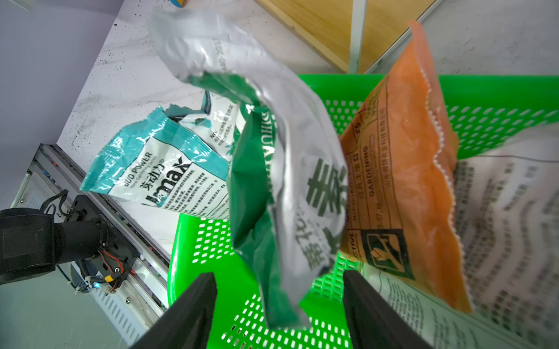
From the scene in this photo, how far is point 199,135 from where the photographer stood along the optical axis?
14.6 cm

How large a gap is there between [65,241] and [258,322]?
341 mm

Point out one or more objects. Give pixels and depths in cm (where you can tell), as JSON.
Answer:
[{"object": "teal bag", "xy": [160, 172], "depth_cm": 15.3}, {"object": "white printed bag", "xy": [508, 226]}, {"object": "orange bag", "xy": [402, 181], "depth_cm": 10.2}, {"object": "fertilizer bag", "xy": [281, 197]}]

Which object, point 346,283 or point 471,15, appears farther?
point 471,15

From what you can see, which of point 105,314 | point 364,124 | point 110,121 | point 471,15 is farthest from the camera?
point 110,121

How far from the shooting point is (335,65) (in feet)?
0.809

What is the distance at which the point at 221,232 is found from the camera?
0.246m

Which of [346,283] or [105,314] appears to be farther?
[105,314]

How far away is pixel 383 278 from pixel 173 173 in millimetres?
172

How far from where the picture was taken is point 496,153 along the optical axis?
4.02 inches

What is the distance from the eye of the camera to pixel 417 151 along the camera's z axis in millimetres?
101

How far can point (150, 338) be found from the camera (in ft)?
0.198

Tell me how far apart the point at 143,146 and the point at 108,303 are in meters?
0.381

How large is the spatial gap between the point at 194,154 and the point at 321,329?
0.713 ft

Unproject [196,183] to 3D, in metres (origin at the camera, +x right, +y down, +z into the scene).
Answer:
(-0.066, 0.010, 0.165)

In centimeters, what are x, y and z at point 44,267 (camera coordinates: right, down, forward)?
(-35.0, 13.7, 29.5)

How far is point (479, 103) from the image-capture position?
0.496 feet

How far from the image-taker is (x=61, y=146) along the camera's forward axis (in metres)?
0.462
